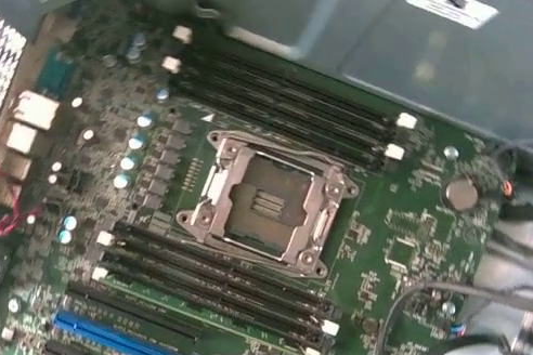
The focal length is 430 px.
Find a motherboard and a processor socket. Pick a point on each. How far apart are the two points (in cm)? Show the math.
Motherboard: pixel (244, 205), depth ≈ 27.4 cm
Processor socket: pixel (270, 201), depth ≈ 27.6 cm
Gap in the image plane ≈ 1.7 cm
Depth gap = 27.6 - 27.4 = 0.2 cm
Straight-line distance = √(gap in the image plane² + depth gap²) = √(1.7² + 0.2²) = 1.7 cm
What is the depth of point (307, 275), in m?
0.275
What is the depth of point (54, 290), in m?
0.278
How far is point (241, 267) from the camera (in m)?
0.273
